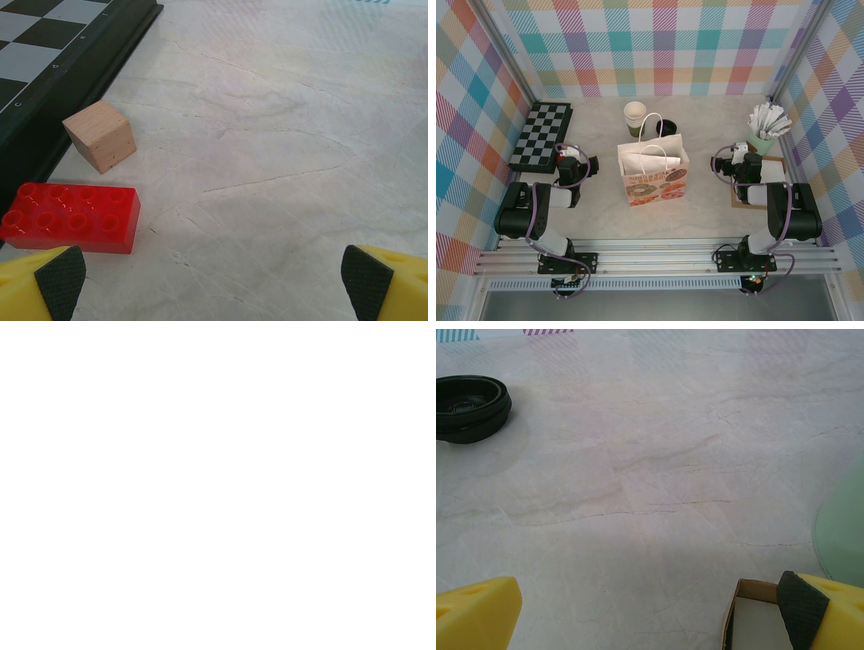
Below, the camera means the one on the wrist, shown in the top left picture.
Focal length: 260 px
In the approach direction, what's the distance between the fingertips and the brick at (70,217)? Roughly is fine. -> Around 0.04 m forward.
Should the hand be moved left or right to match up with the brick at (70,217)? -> left
